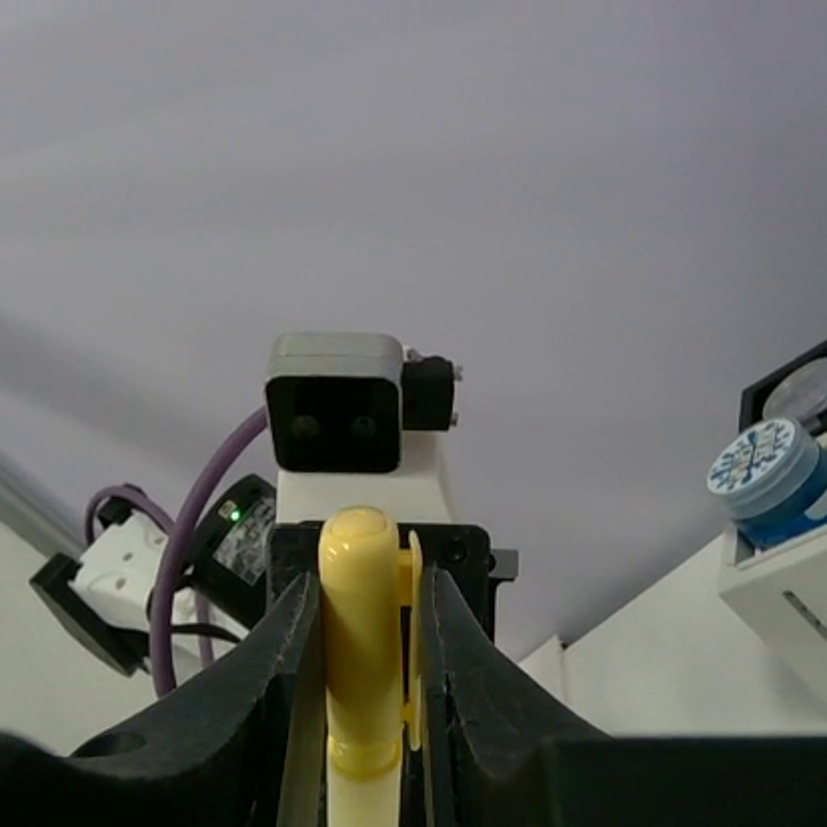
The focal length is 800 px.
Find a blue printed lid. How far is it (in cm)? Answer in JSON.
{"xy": [767, 461], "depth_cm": 43.0}
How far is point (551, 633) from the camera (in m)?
0.827
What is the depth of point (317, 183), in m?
0.672
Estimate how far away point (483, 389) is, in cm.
72.8
